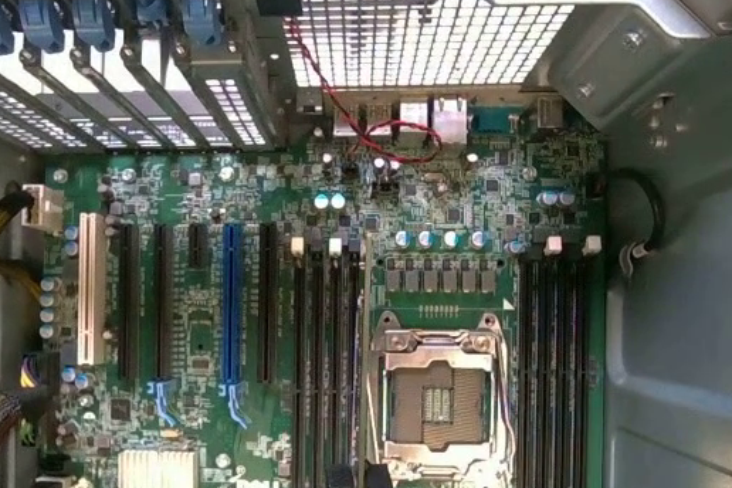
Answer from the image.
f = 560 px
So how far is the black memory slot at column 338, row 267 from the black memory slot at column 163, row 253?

9.9 cm

